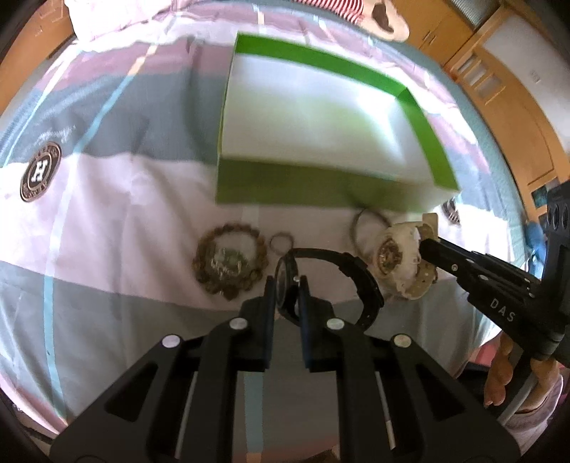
What is the Euclidean distance between the point at [372, 183] and the point at [443, 93] (mm)? Answer in JSON.

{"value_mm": 792}

What is the Euclidean distance between the point at [156, 384] and the point at [311, 173] (mm)? Answer in JSON.

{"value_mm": 152}

What is the Euclidean distance between the point at [312, 177] and the point at [176, 266] (mm)? Answer in JSON.

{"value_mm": 130}

